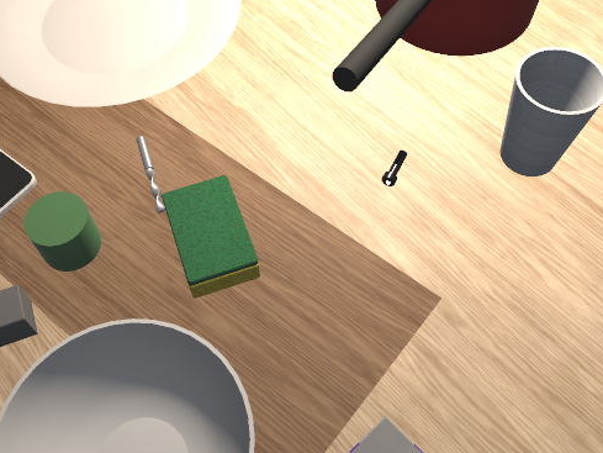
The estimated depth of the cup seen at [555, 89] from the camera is 59.4 centimetres.
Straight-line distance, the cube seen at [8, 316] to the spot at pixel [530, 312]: 40.3 centimetres.
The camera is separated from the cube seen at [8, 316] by 52.0 centimetres.
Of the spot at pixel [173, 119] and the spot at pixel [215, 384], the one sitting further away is the spot at pixel [173, 119].
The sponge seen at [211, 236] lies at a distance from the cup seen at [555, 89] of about 31.4 centimetres.
